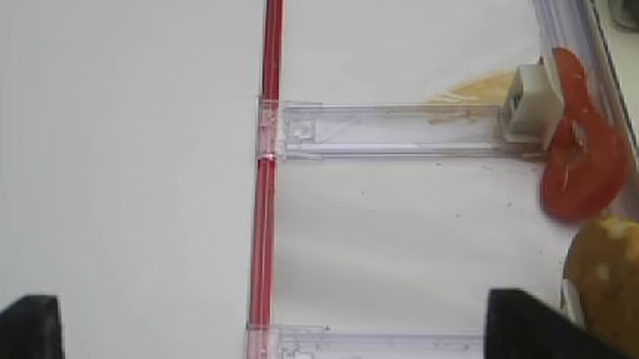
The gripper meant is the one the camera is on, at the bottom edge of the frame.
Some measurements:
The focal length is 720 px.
please estimate depth for the red strip at (x=261, y=254)
I need it in cm.
=> 36.9
